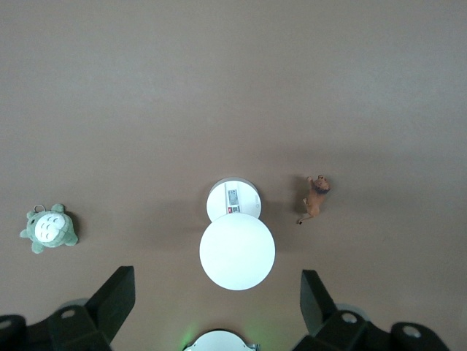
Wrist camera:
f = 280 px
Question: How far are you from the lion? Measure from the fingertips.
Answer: 43.8 cm

